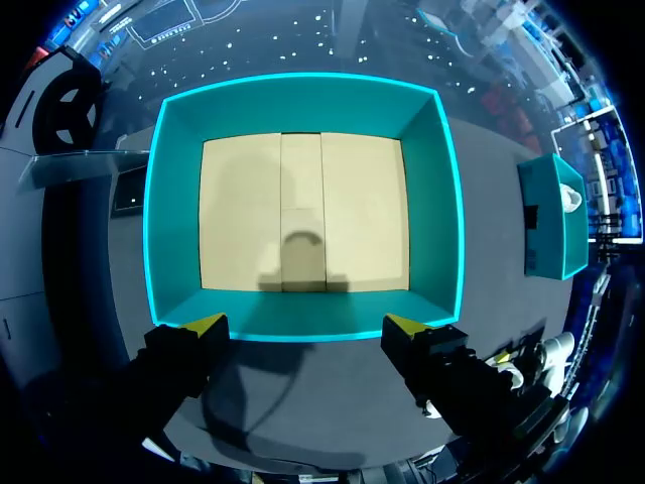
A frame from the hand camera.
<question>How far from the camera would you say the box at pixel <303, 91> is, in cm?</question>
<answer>22.0 cm</answer>
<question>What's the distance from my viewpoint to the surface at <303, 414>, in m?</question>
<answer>0.339 m</answer>
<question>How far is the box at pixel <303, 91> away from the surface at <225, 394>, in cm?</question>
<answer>55.1 cm</answer>
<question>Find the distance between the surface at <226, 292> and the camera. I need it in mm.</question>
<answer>314 mm</answer>
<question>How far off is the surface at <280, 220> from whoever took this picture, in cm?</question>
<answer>32.8 cm</answer>
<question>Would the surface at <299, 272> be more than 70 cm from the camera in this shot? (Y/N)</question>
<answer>N</answer>
